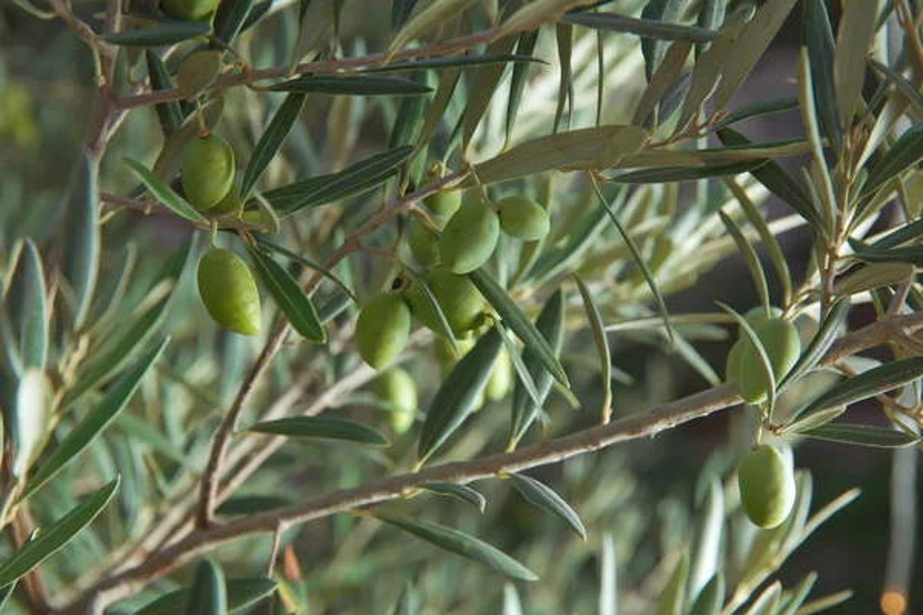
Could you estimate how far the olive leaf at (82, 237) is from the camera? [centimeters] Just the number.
34.4

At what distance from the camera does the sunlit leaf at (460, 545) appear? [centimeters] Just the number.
42.5

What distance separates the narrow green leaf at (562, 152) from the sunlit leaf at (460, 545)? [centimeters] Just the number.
13.2

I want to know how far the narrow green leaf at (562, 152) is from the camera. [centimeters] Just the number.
35.8

